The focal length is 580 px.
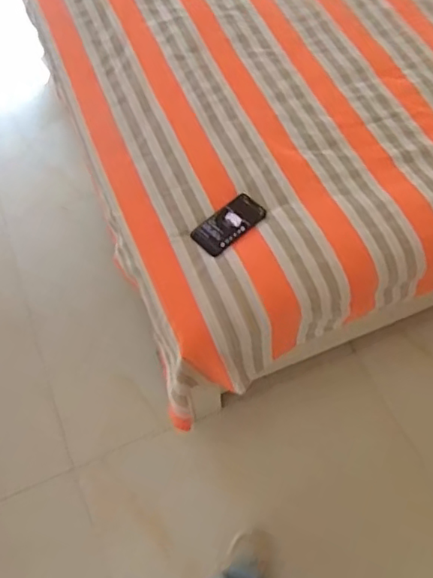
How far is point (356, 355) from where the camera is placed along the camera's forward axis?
4.999 ft

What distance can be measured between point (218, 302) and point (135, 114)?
514mm

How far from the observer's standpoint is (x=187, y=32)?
1.43 m

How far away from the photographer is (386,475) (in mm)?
1331

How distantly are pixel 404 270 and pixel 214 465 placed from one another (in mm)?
611

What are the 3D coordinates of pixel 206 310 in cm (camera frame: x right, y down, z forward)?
(-1.7, 3.8, 107.1)

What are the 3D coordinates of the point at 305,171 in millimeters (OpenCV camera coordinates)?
(193, -253, 1220)

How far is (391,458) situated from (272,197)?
0.68 m

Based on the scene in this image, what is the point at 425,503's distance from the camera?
129.8 cm

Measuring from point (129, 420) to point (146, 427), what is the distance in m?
0.05

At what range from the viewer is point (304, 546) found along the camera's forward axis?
1267 mm

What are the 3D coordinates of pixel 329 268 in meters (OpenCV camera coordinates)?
(0.219, -0.040, 1.109)

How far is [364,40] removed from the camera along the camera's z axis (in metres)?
1.42

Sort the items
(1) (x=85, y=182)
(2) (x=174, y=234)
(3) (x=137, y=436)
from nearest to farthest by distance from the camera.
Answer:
(2) (x=174, y=234) < (3) (x=137, y=436) < (1) (x=85, y=182)

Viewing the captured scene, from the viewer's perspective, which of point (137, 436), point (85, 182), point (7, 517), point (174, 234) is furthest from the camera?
point (85, 182)

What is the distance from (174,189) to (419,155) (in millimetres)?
544

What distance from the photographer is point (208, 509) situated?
4.198 ft

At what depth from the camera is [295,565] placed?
125.1 centimetres

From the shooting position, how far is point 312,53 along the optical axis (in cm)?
141.0

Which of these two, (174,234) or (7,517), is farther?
(7,517)

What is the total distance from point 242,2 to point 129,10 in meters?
0.30

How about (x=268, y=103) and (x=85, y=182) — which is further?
(x=85, y=182)

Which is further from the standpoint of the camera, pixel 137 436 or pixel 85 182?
pixel 85 182
